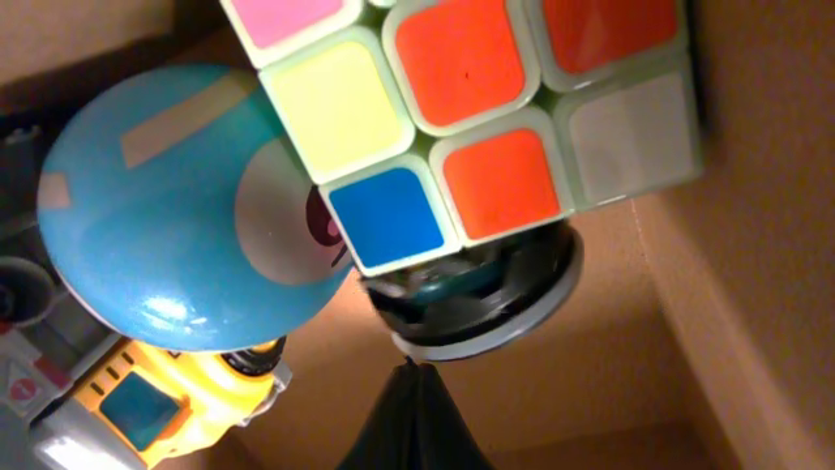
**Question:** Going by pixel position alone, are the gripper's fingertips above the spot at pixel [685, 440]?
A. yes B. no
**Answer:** A

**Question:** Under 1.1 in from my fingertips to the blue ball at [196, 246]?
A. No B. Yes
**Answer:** A

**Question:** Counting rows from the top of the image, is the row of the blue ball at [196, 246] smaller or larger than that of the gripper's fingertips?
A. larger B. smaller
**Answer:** B

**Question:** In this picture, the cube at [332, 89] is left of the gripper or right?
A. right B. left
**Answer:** B

